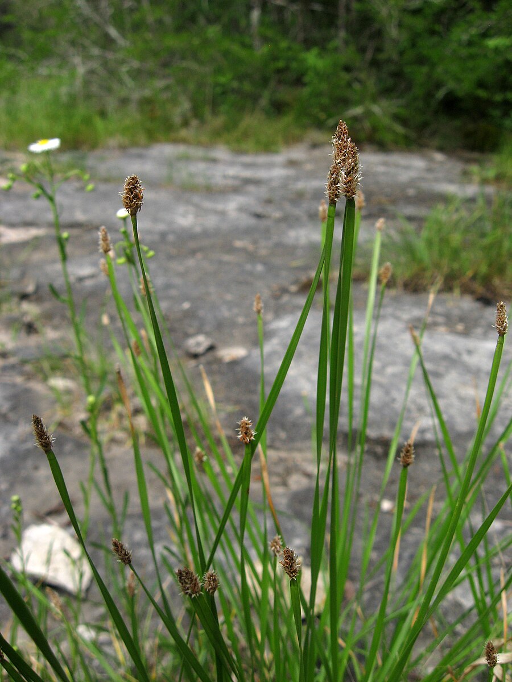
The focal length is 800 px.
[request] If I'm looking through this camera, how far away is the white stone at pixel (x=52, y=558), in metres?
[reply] 0.705 meters.
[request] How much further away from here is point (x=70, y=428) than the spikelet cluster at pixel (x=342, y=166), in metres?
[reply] 0.586 meters.
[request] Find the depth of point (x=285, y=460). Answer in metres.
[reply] 0.853 meters.
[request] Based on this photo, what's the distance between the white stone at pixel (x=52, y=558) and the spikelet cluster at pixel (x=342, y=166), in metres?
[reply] 0.510 meters.
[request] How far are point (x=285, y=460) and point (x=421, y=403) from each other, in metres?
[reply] 0.180 meters.
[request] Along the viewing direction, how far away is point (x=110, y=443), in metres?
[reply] 0.887 meters.
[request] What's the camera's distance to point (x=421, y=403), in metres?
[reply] 0.919 meters.
